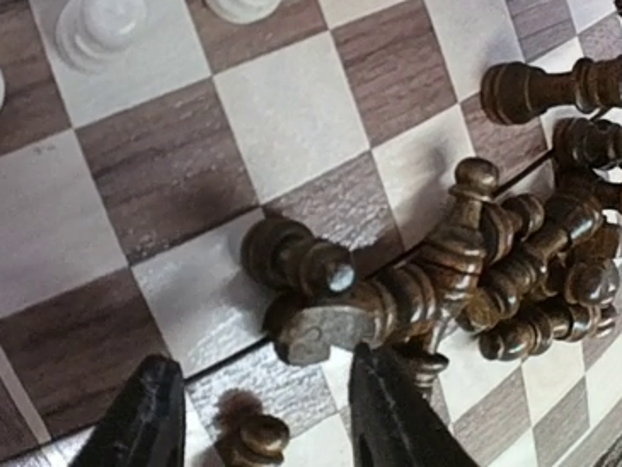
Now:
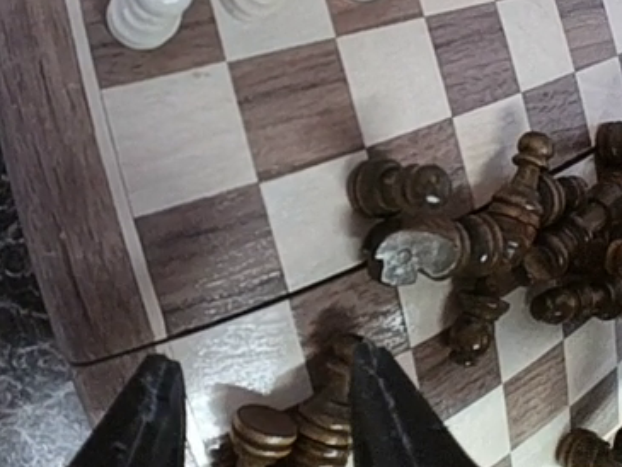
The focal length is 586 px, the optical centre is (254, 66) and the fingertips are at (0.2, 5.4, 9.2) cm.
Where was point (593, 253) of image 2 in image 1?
[551, 277]
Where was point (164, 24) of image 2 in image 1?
out of view
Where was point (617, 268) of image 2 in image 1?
[579, 297]
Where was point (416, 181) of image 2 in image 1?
[311, 266]
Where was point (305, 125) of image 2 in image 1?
[181, 190]
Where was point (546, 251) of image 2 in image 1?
[491, 293]
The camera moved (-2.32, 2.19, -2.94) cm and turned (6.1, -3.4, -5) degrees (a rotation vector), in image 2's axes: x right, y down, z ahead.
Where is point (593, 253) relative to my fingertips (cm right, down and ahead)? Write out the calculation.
Match in image 1: (551, 277)
Lens distortion: significant, but it mostly cancels in the depth
Without the rotation = (551, 277) rotated by (-6.1, 3.4, 5) degrees = (588, 388)
Parallax in y = 388 - 253 = 135 px
Pixels from centre = 388 - 66 = 322 px
Depth = (focal length · move down - pixels from centre · move ahead) / parallax = (586 · 2.19 - 322 · (-2.94)) / 135 = (1283.34 - (-946.68)) / 135 = 2230.02 / 135 = 16.5 cm
Right of the camera ≈ 11.3 cm
Down from the camera ≈ 6.2 cm
Offset = (right, down, depth) - fingertips = (11.3, 6.2, 16.5) - (0.2, 5.4, 9.2) = (11.1, 0.8, 7.3) cm
Would closing now pinch that exact spot? no
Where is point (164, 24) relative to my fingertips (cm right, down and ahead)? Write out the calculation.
Match in image 1: out of view, so can't triangulate
Depth ≈ 12.1 cm
Right of the camera = (x - centre x) · depth / focal length = (164 - 254) · 12.1 / 586 = -1.9 cm
Down from the camera = (y - centre y) · depth / focal length = (24 - 66) · 12.1 / 586 = -0.9 cm
Offset = (right, down, depth) - fingertips = (-1.9, -0.9, 12.1) - (0.2, 5.4, 9.2) = (-2.1, -6.3, 2.9) cm
Would closing now pinch that exact spot? no
